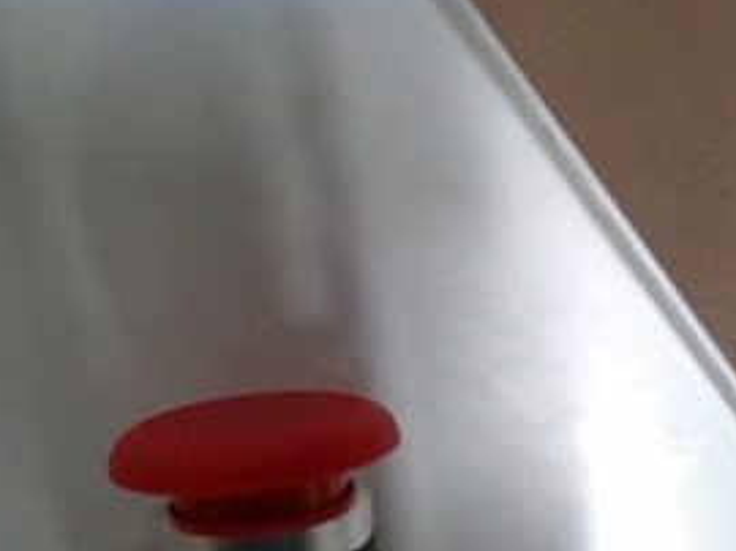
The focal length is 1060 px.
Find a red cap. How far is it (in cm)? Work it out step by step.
Position in the image: (246, 465)
Endpoints: (110, 475), (384, 454)
Size in pixels = √((384 - 110)² + (475 - 454)²) = 275 px
Actual size ≈ 3.6 cm
Depth = focal length · actual size / size in pixels = 1060 · 3.6 / 275 = 13.9 cm
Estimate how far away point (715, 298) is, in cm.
17.0
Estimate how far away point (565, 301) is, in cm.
16.1
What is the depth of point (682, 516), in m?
0.168
